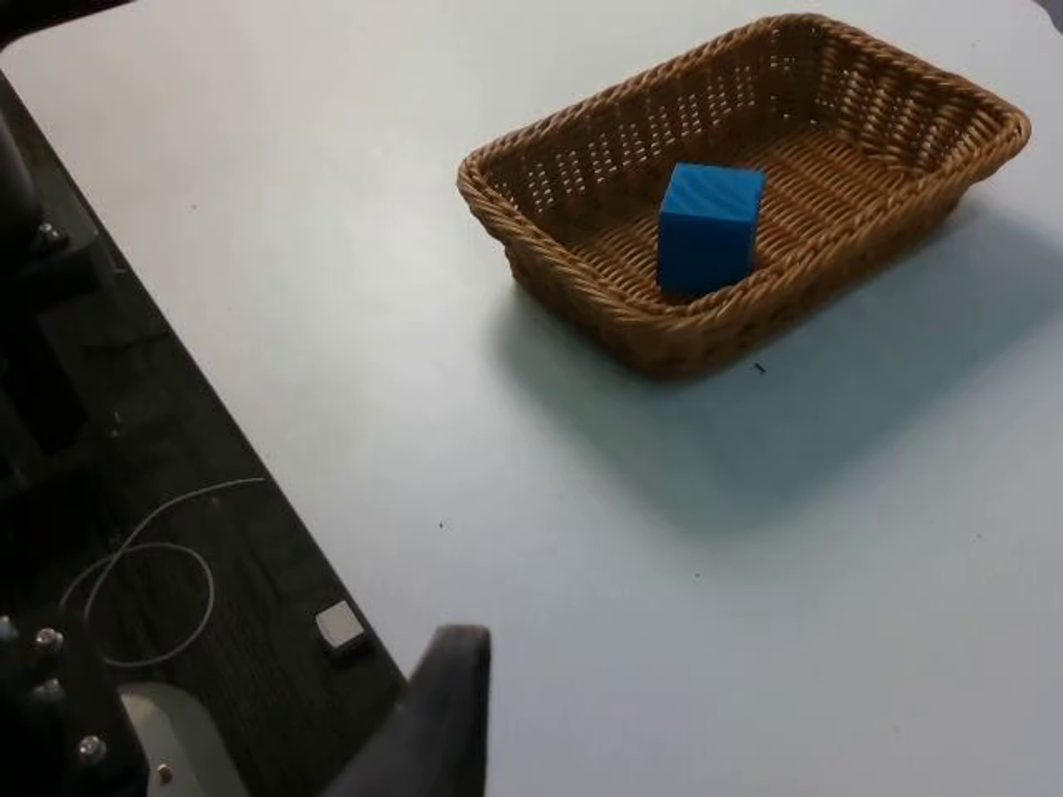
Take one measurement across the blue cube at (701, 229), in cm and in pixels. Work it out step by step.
Actual size: about 5.1 cm
Edge pixels: (657, 224), (755, 237)
Apparent size = sqrt((755 - 657)^2 + (237 - 224)^2) = 99 px
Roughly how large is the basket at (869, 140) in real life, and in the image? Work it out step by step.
Actual size: about 28.4 cm
Edge pixels: (536, 295), (923, 63)
Apparent size = sqrt((923 - 536)^2 + (295 - 63)^2) = 451 px
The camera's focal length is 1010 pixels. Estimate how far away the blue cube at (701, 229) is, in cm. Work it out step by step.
Distance = focal length * actual size / apparent size = 1010 * 5.1 / 99 = 52.0 cm
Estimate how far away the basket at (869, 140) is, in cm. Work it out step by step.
Distance = focal length * actual size / apparent size = 1010 * 28.4 / 451 = 63.6 cm
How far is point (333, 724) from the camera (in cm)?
121.6
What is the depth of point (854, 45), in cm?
65.2
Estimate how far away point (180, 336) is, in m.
0.58
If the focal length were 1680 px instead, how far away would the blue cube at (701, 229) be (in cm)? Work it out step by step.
Distance = focal length * actual size / apparent size = 1680 * 5.1 / 99 = 86.5 cm
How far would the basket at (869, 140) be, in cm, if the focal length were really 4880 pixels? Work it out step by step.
Distance = focal length * actual size / apparent size = 4880 * 28.4 / 451 = 307.3 cm
